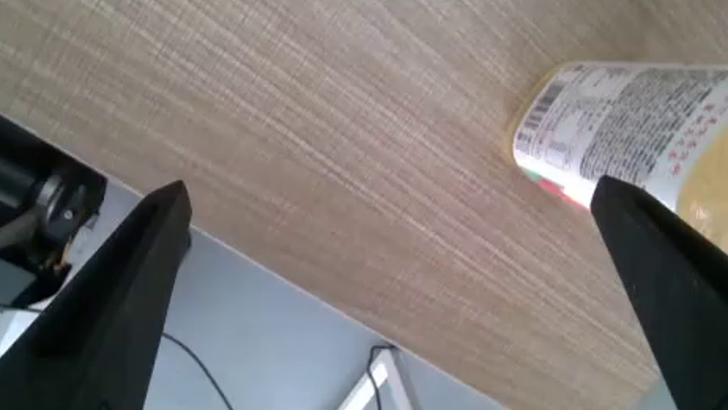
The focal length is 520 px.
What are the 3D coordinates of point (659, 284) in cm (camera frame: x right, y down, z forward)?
(5.8, 1.6, 10.3)

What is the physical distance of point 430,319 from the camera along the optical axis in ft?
0.972

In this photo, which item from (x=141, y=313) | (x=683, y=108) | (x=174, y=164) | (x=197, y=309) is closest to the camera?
(x=141, y=313)

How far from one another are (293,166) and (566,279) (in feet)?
0.563

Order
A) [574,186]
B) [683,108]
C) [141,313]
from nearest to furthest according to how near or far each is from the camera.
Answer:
[141,313] < [683,108] < [574,186]

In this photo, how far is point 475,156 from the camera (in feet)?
0.896

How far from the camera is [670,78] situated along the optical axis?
0.596 ft

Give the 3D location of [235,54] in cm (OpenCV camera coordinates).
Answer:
(-6.0, -7.0, 24.0)

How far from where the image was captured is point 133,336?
88mm

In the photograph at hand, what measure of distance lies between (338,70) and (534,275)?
16.1 cm

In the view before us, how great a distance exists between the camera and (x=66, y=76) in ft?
0.757

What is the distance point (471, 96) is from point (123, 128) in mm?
170

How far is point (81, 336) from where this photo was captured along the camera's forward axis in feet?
0.255

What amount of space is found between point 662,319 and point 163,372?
45.50 inches

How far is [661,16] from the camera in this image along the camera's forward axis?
0.269 metres

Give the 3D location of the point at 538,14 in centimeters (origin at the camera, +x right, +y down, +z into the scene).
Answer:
(8.5, -9.3, 25.8)

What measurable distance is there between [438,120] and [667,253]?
17.4 cm

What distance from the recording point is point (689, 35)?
10.78 inches

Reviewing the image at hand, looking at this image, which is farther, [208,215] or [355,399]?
[355,399]

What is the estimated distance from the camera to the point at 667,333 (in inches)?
3.97

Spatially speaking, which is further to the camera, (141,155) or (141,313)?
(141,155)

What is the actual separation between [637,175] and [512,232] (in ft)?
0.408

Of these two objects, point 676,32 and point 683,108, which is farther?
point 676,32
